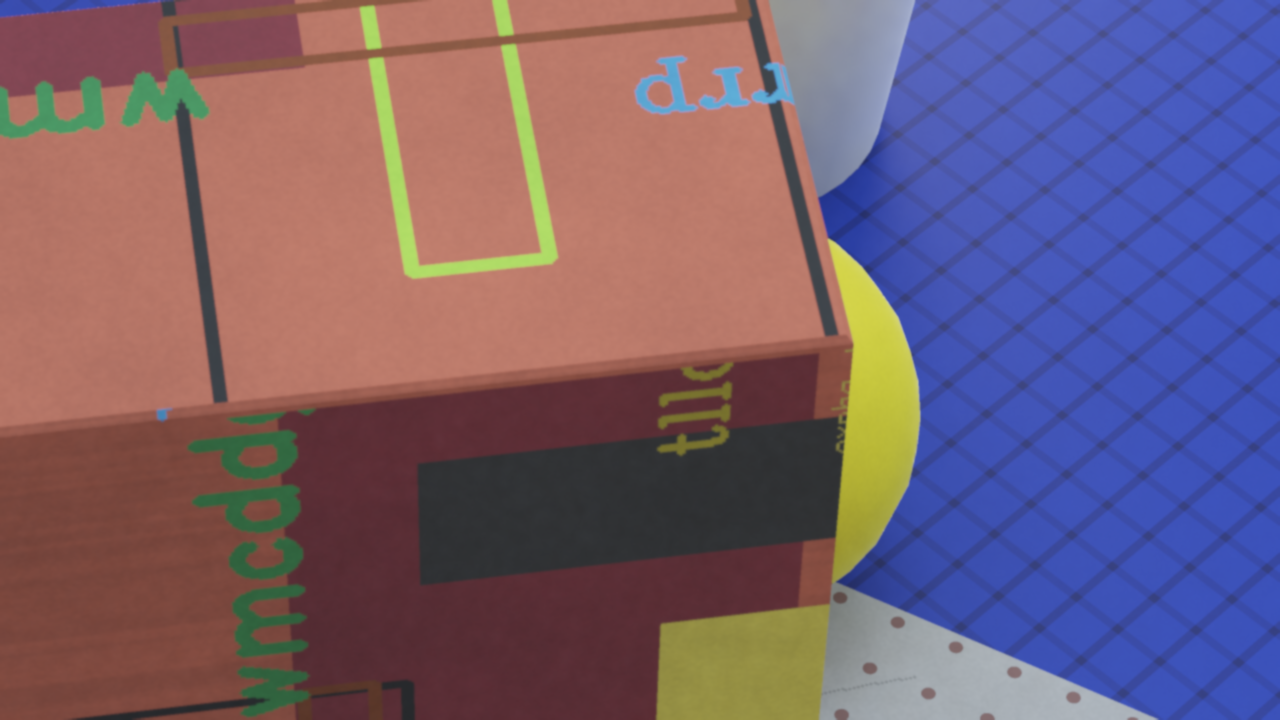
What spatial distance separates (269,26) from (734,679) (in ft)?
0.315

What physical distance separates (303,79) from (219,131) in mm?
12

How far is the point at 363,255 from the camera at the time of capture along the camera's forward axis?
50.4cm

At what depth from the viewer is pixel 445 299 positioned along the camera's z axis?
19.68 inches

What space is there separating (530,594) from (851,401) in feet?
0.567

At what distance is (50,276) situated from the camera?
1.643 feet

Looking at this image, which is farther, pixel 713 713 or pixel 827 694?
pixel 827 694

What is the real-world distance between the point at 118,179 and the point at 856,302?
0.685 ft

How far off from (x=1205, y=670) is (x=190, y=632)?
0.253 m

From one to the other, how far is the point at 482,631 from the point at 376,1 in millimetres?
74

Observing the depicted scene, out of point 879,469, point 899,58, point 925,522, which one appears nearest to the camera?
point 879,469

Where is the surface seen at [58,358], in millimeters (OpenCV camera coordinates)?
(-63, 0, 493)

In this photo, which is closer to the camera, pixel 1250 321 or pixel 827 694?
pixel 827 694

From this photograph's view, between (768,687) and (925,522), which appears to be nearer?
(768,687)

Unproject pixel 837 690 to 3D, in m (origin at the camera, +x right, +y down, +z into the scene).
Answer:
(0.031, 0.053, 0.722)

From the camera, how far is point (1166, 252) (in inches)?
30.87

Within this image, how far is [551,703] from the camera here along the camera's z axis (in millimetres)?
541

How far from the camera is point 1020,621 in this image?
73.3 centimetres

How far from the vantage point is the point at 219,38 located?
52.4 centimetres

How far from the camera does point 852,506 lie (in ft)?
2.277

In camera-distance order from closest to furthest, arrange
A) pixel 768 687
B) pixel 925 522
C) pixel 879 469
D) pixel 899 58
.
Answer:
pixel 768 687, pixel 879 469, pixel 925 522, pixel 899 58

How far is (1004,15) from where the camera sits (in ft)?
2.689

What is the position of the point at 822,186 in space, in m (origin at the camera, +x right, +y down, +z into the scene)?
(0.032, -0.030, 0.788)
